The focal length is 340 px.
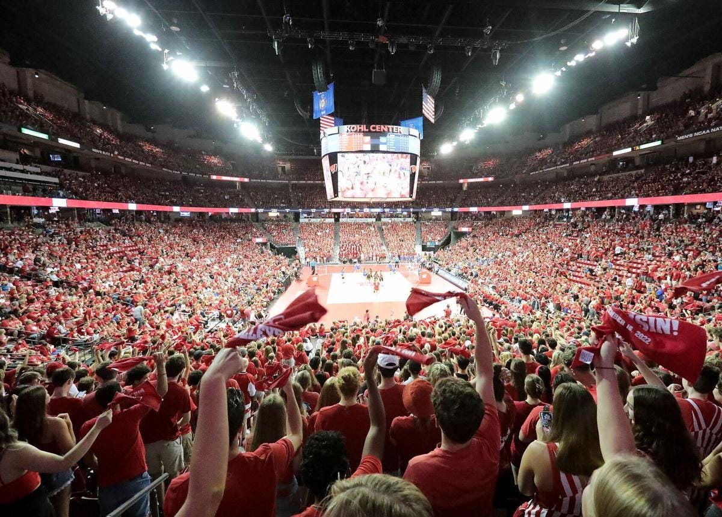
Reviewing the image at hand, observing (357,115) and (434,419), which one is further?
(357,115)

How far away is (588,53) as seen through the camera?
16.4m

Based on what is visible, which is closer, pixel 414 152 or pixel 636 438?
pixel 636 438

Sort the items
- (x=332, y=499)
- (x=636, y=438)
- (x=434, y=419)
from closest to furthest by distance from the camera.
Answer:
(x=332, y=499)
(x=636, y=438)
(x=434, y=419)

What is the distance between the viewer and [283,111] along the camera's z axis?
31.4 m

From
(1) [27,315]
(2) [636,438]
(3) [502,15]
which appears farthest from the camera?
(3) [502,15]

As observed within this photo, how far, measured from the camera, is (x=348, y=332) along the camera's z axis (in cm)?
1234

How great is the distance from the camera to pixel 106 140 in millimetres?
29219

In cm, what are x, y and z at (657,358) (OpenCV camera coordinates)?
(200, 68, 231)

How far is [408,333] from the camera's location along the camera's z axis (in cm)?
1107

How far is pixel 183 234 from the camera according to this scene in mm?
35000

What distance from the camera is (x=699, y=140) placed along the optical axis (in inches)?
1069

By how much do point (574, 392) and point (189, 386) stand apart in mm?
5164

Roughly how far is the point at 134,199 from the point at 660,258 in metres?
40.3

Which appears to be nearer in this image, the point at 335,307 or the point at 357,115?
the point at 335,307

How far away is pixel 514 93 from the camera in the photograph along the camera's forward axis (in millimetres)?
22406

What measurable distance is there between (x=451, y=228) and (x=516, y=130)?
1571cm

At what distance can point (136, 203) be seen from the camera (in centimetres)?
3059

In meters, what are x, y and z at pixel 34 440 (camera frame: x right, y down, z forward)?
(-2.96, 1.64, 3.10)

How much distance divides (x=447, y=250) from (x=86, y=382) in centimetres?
4038

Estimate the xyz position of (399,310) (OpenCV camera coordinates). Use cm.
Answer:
(245, 334, 2192)

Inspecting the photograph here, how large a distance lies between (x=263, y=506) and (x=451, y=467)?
3.72ft

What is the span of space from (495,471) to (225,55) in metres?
23.2
